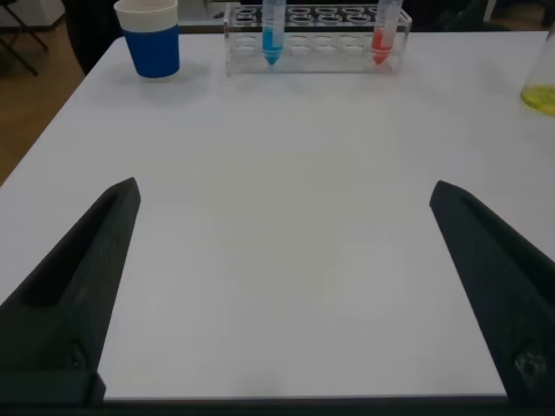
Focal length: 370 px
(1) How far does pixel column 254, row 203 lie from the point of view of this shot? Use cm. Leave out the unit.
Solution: 32.6
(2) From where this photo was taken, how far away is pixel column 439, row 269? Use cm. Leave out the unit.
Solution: 28.2
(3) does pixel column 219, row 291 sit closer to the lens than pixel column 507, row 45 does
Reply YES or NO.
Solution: YES
